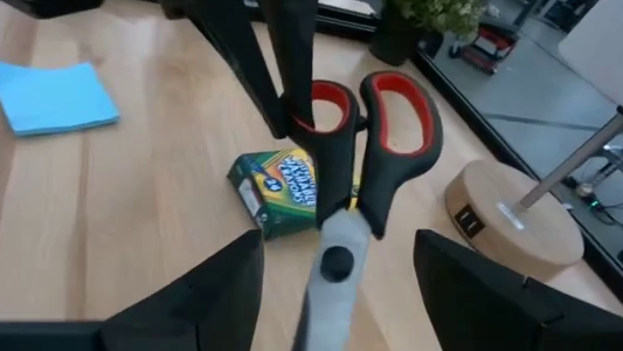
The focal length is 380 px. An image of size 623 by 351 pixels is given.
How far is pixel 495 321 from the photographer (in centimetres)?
7.0

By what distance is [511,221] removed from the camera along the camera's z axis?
0.368 m

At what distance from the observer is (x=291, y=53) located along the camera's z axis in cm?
15.7

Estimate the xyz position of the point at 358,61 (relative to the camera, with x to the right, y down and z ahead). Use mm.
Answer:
(71, -174, 584)

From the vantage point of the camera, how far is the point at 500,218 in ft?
1.203

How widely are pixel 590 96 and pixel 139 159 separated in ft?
16.256

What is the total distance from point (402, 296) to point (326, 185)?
19.8cm

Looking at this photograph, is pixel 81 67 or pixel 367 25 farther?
pixel 367 25

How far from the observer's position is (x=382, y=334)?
0.271 meters

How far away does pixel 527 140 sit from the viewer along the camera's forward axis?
2.748 meters

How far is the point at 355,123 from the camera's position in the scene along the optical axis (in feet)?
0.549

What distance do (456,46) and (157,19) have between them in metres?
3.425

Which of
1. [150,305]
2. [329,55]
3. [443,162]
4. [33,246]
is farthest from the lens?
[329,55]

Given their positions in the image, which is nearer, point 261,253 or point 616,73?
point 261,253

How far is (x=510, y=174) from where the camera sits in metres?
0.432

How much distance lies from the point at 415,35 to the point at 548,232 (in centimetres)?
34.3

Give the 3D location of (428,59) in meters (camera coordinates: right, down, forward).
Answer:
(0.199, -0.198, 0.651)
